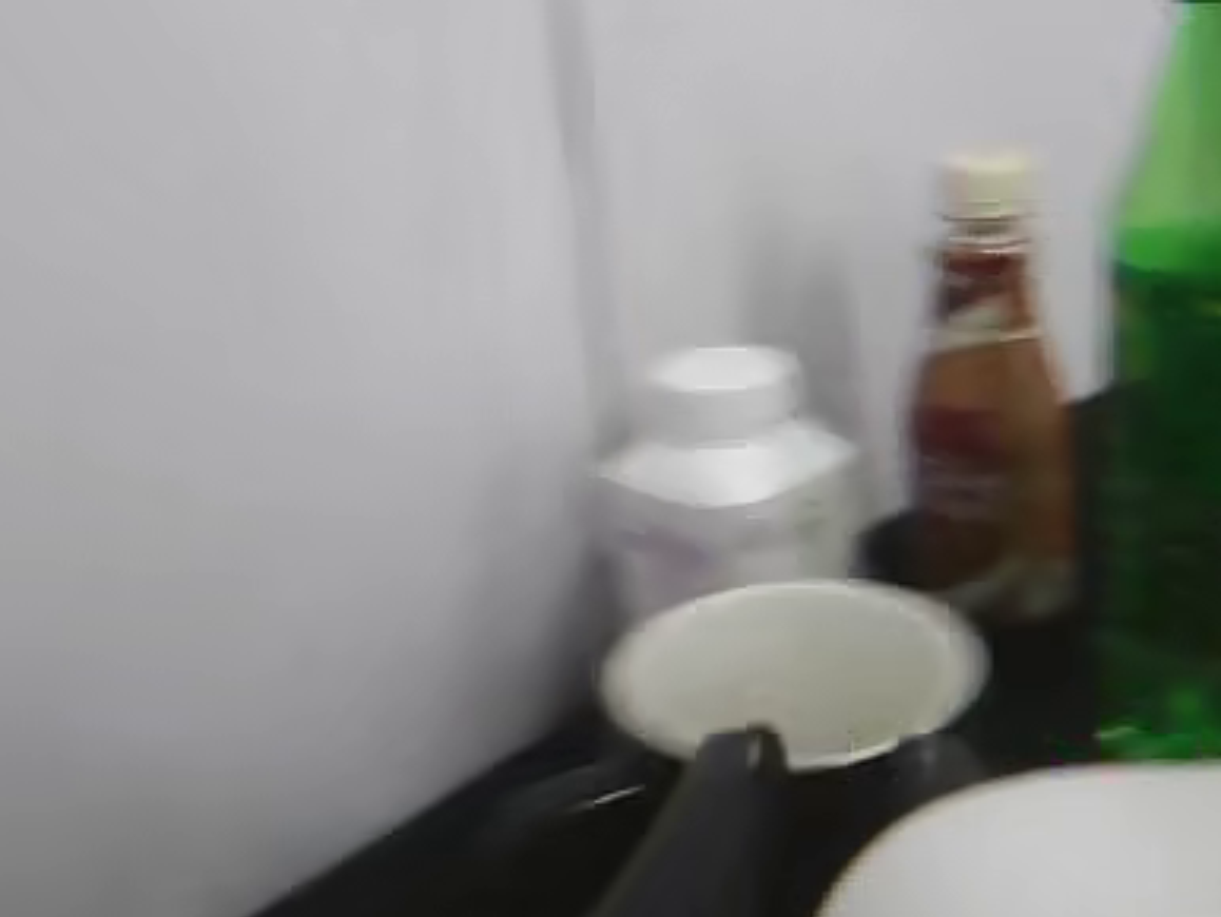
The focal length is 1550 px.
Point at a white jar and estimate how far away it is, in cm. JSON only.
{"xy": [729, 494], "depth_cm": 42.3}
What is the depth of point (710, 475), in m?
0.43
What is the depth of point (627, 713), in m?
0.34
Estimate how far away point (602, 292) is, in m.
0.48
